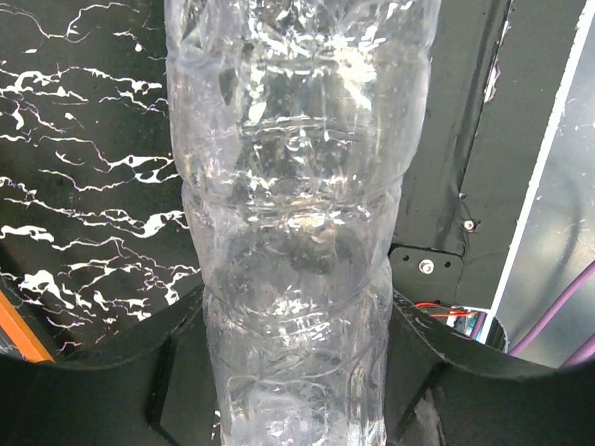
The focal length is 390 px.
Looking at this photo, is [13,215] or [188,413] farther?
[13,215]

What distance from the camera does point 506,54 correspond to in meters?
0.319

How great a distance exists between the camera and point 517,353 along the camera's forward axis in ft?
1.245

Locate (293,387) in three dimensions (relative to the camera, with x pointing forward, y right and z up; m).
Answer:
(0.099, -0.001, -0.042)

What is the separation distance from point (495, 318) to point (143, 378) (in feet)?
1.276

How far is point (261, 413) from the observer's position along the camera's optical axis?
103 mm

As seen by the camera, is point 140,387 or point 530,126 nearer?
point 140,387

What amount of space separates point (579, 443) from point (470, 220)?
34.2cm

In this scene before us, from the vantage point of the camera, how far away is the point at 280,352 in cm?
9.7

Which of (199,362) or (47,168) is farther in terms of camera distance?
(47,168)

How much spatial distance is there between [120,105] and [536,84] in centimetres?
36.1

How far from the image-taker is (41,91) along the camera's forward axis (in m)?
0.355

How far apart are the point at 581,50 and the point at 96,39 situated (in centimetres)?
40.8

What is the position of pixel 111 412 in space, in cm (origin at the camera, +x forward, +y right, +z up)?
(6.1, -2.9, -3.0)

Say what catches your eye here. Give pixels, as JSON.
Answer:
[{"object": "bottle", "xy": [296, 189]}]

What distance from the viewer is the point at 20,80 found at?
0.354 m

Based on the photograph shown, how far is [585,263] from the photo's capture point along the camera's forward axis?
14.16 inches

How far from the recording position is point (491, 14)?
0.314 meters
